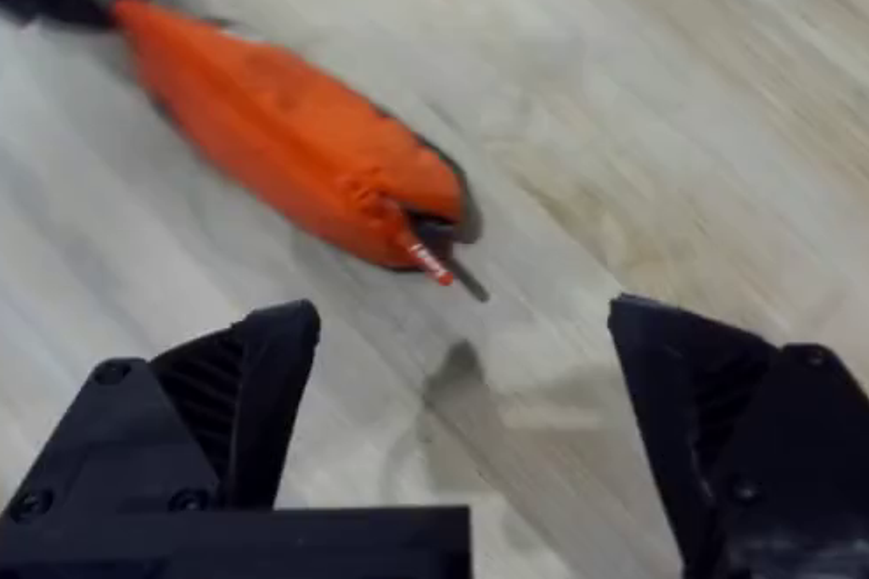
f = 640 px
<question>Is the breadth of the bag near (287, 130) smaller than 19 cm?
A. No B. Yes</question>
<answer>B</answer>
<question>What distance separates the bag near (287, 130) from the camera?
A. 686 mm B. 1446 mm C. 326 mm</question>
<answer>C</answer>
